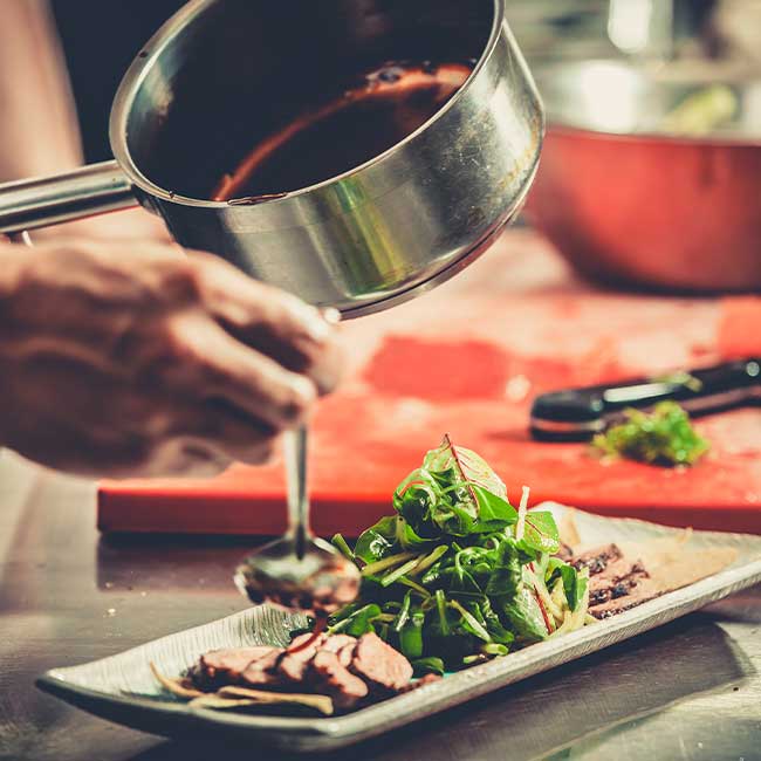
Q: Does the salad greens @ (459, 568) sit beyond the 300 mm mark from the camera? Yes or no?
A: yes
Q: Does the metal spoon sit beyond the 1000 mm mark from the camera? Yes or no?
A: no
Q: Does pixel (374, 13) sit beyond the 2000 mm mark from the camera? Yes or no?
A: no
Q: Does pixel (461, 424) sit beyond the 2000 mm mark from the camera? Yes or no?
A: no
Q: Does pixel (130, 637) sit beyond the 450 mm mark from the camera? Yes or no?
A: yes
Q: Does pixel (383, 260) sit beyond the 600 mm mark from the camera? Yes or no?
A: yes
